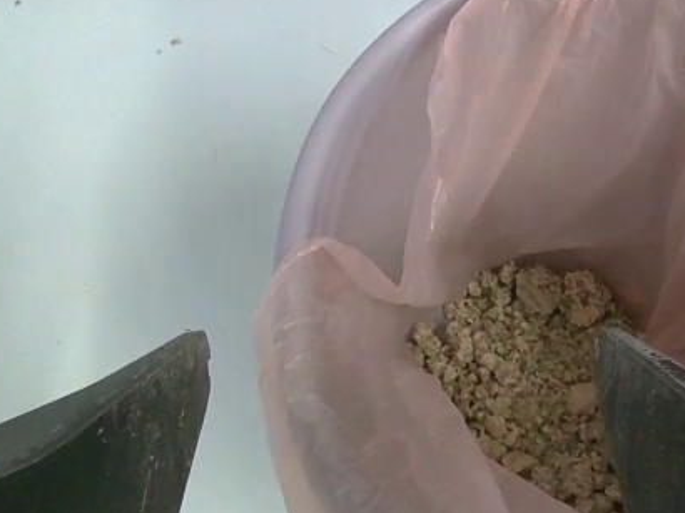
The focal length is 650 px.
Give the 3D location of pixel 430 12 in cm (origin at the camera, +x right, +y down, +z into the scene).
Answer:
(2.5, -6.8, 18.0)

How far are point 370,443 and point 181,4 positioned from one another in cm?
46.2

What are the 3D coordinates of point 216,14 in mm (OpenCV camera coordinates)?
(-95, -185, 511)

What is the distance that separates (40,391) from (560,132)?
13.13 inches

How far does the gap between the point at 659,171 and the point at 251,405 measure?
0.850 feet

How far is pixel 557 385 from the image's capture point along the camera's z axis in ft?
1.10

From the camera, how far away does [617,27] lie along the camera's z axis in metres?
0.20

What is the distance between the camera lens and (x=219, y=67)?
1.614ft

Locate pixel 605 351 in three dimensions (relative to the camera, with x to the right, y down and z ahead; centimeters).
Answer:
(5.8, 2.1, 13.8)

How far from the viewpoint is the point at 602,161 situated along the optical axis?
0.26m

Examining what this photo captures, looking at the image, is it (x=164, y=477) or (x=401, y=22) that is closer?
(x=164, y=477)

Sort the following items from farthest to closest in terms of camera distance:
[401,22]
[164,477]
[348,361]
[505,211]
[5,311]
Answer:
[5,311]
[505,211]
[401,22]
[348,361]
[164,477]

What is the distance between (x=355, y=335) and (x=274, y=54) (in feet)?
1.22

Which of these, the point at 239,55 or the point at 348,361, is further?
the point at 239,55

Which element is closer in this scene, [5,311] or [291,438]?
[291,438]

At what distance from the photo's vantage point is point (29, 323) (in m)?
0.42

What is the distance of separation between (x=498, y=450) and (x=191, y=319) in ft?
0.67

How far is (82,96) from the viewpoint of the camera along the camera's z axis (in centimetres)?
48.8

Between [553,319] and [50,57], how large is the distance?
15.97 inches

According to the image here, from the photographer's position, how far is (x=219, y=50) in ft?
1.63

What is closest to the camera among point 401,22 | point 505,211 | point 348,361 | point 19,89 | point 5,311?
point 348,361

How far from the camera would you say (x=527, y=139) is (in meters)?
0.25

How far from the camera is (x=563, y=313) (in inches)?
13.91
